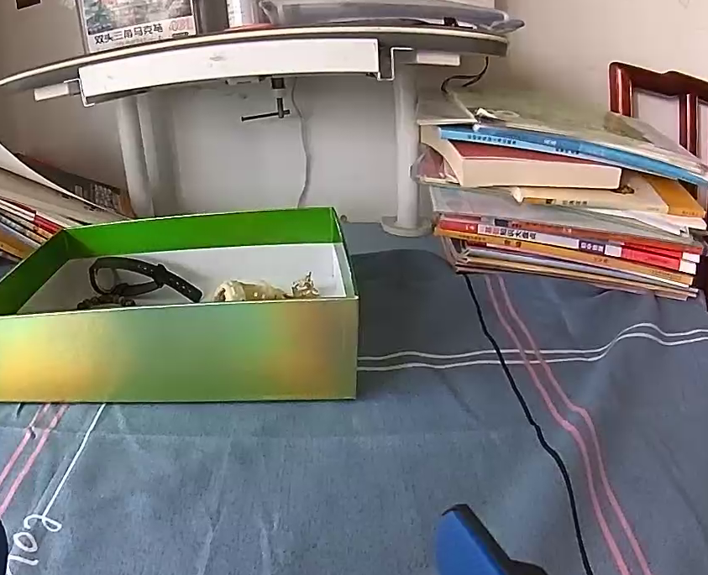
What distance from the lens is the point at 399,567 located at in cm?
21.6

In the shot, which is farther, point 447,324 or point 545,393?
point 447,324

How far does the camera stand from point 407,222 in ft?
2.17

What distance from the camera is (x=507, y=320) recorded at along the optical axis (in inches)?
17.37

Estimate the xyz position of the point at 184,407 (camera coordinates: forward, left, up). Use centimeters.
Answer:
(32.0, 11.1, -7.9)

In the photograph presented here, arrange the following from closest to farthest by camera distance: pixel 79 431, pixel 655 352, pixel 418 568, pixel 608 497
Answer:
1. pixel 418 568
2. pixel 608 497
3. pixel 79 431
4. pixel 655 352

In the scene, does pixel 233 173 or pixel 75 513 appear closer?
pixel 75 513

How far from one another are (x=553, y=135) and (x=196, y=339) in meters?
0.36

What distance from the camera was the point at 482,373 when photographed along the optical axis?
1.210 ft

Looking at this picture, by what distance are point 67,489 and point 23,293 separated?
21.4 cm

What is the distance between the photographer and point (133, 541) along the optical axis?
0.710 ft

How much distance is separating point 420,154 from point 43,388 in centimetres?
49.5

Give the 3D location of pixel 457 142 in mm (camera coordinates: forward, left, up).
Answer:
(470, -101, 137)

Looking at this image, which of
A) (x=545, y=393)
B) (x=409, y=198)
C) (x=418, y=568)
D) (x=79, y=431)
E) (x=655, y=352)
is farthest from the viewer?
(x=409, y=198)

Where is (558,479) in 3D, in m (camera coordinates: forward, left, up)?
(0.266, -0.122, -0.102)

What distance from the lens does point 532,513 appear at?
24.5 centimetres

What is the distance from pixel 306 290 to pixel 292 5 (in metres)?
0.26

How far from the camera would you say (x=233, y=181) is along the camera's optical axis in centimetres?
70.3

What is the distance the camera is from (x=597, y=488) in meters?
0.26

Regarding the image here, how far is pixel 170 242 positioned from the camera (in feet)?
1.57

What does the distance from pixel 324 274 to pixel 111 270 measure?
20.8 centimetres

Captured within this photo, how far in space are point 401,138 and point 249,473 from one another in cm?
47.1

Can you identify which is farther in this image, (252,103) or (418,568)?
(252,103)
